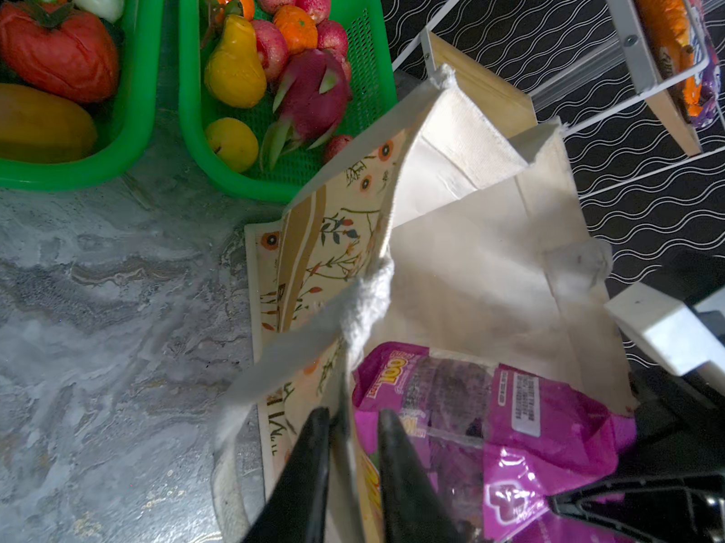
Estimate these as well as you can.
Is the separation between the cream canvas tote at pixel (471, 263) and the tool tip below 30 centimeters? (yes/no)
yes
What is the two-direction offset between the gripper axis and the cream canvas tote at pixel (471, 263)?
right 9.8 centimeters, down 3.1 centimeters
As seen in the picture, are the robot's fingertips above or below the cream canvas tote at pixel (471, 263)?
below
